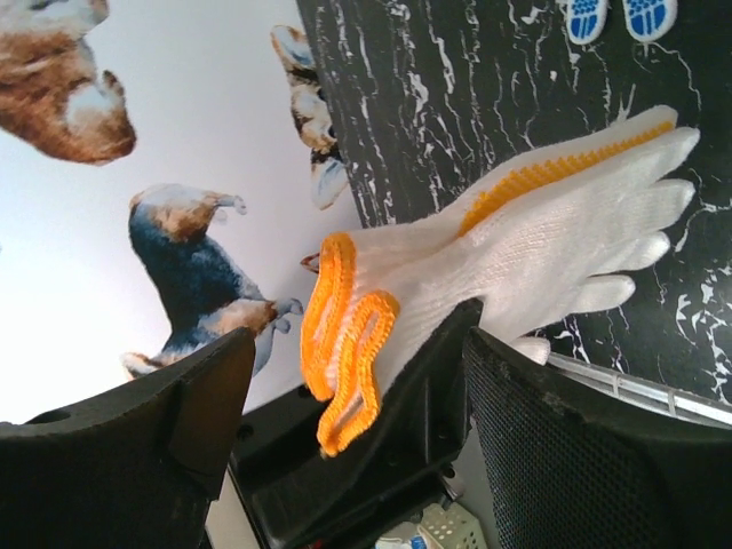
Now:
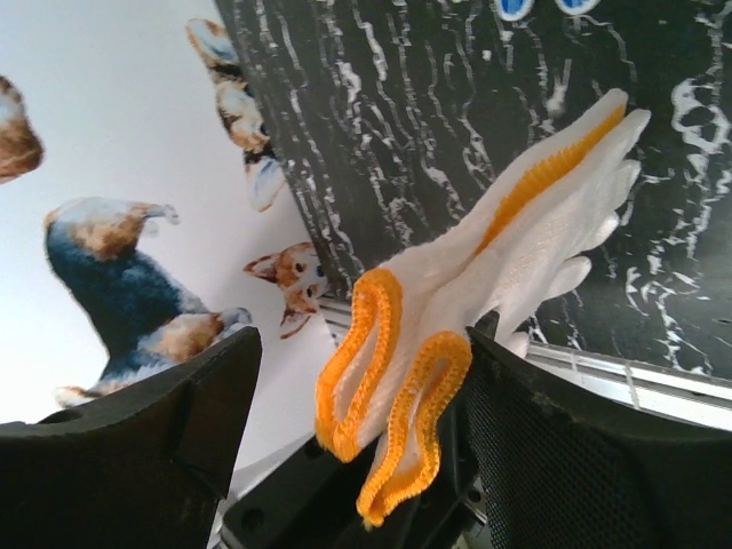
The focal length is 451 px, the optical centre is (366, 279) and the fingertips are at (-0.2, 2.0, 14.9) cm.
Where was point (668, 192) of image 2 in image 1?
[726, 222]
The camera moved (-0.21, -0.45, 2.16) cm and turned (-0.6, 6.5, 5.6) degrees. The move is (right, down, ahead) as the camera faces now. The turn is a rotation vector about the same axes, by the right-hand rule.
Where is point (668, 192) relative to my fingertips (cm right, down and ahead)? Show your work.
In image 1: (726, 222)
Lens distortion: small
With the camera's turn undone = (726, 222) rotated by (0.6, -6.5, -5.6) degrees = (643, 192)
Parallax in x = 643 - 668 = -25 px
Pixels from centre = 643 - 366 = 277 px
Depth = (focal length * move right - pixels from centre * move ahead) / parallax = (451 * (-0.21) - 277 * 2.16) / (-25) = (-94.71 - 598.32) / (-25) = -693.03 / (-25) = 27.7 cm
Right of the camera: about 18.8 cm
Down from the camera: about -5.4 cm
Offset = (right, down, depth) - fingertips = (18.8, -5.4, 27.7) - (-0.2, 2.0, 14.9) = (19.0, -7.4, 12.8) cm
Is that point where the fingertips would close? no
